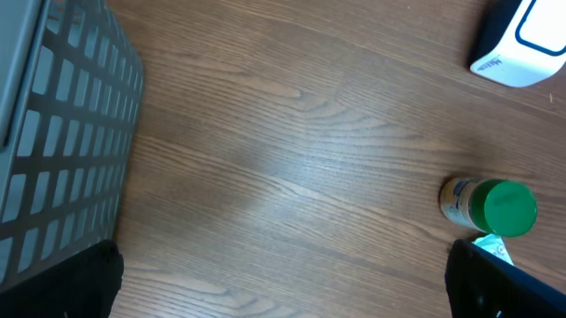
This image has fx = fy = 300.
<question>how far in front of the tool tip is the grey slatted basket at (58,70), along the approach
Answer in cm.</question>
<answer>10.4 cm</answer>
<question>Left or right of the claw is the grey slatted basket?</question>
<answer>left</answer>
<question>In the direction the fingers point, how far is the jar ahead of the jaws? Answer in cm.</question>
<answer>21.1 cm</answer>
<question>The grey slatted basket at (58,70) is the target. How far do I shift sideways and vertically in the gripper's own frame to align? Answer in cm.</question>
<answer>12.1 cm to the left; 3.9 cm up</answer>
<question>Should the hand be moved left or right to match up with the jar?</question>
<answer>right</answer>
